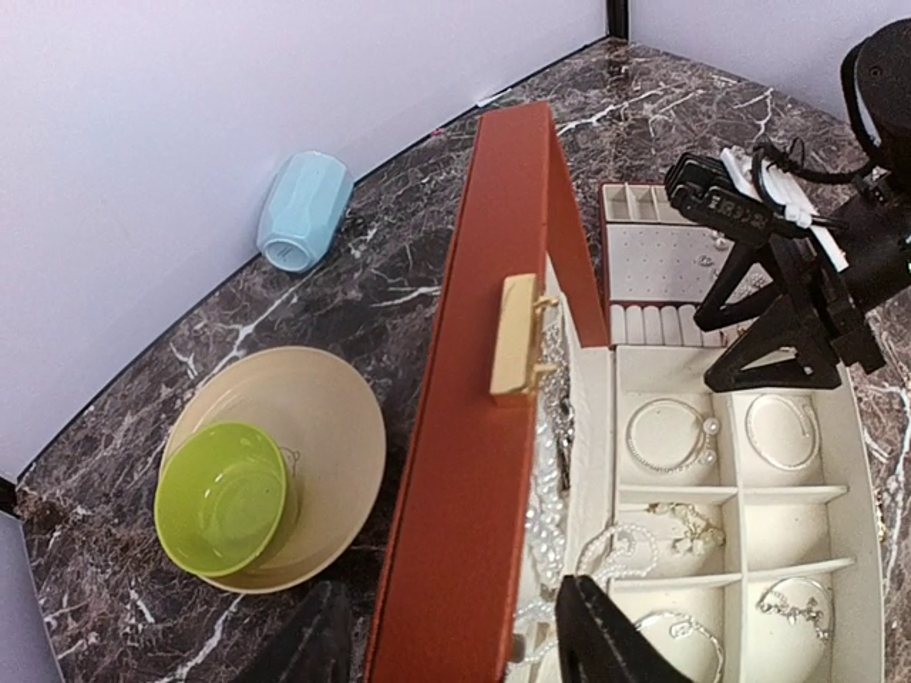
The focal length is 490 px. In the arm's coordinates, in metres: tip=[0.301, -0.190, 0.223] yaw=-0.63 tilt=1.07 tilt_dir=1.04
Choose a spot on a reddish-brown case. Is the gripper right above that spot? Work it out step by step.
Reddish-brown case: at (450, 575)
Where the gripper would land: (455, 602)
Gap right in the picture ≈ 0.001 m
Gap up in the picture ≈ 0.004 m
Picture right, in the arm's axes = (cos(yaw), sin(yaw)) = (cos(-0.63), sin(-0.63)) = (0.808, -0.589)
Picture up, in the arm's axes = (-sin(yaw), cos(yaw)) = (0.589, 0.808)
Move = gap right * picture right + gap up * picture up = 0.001 * (0.808, -0.589) + 0.004 * (0.589, 0.808) = (0.003, 0.003) m
New position = tip + move = (0.301, -0.190) + (0.003, 0.003) = (0.304, -0.187) m
Distance to move = sqrt(0.003^2 + 0.003^2) = 0.004 m
Lined up (within 0.02 m)? 0.004 < 0.02, so yes
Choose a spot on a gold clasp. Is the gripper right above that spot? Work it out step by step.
Gold clasp: at (517, 376)
Where the gripper would land: (455, 602)
Gap right in the picture ≈ 0.017 m
Gap up in the picture ≈ 0.046 m
Picture right, in the arm's axes = (cos(yaw), sin(yaw)) = (cos(-0.63), sin(-0.63)) = (0.808, -0.589)
Picture up, in the arm's axes = (-sin(yaw), cos(yaw)) = (0.589, 0.808)
Move = gap right * picture right + gap up * picture up = 0.017 * (0.808, -0.589) + 0.046 * (0.589, 0.808) = (0.041, 0.027) m
New position = tip + move = (0.301, -0.190) + (0.041, 0.027) = (0.342, -0.163) m
Distance to move = sqrt(0.041^2 + 0.027^2) = 0.049 m
Lined up (within 0.02 m)? 0.049 >= 0.02, so no
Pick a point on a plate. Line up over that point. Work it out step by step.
Plate: at (302, 394)
Where the gripper would land: (455, 602)
Gap right in the picture ≈ -0.156 m
Gap up in the picture ≈ 0.183 m
Picture right, in the arm's axes = (cos(yaw), sin(yaw)) = (cos(-0.63), sin(-0.63)) = (0.808, -0.589)
Picture up, in the arm's axes = (-sin(yaw), cos(yaw)) = (0.589, 0.808)
Move = gap right * picture right + gap up * picture up = -0.156 * (0.808, -0.589) + 0.183 * (0.589, 0.808) = (-0.018, 0.240) m
New position = tip + move = (0.301, -0.190) + (-0.018, 0.240) = (0.283, 0.050) m
Distance to move = sqrt((-0.018)^2 + 0.240^2) = 0.241 m
Lined up to begin with (within 0.02 m)? 0.241 >= 0.02, so no
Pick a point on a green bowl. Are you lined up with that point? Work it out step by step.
Green bowl: at (222, 484)
Where the gripper would land: (455, 602)
Gap right in the picture ≈ -0.211 m
Gap up in the picture ≈ 0.103 m
Picture right, in the arm's axes = (cos(yaw), sin(yaw)) = (cos(-0.63), sin(-0.63)) = (0.808, -0.589)
Picture up, in the arm's axes = (-sin(yaw), cos(yaw)) = (0.589, 0.808)
Move = gap right * picture right + gap up * picture up = -0.211 * (0.808, -0.589) + 0.103 * (0.589, 0.808) = (-0.110, 0.208) m
New position = tip + move = (0.301, -0.190) + (-0.110, 0.208) = (0.191, 0.018) m
Distance to move = sqrt((-0.110)^2 + 0.208^2) = 0.235 m
Lined up (within 0.02 m)? 0.235 >= 0.02, so no
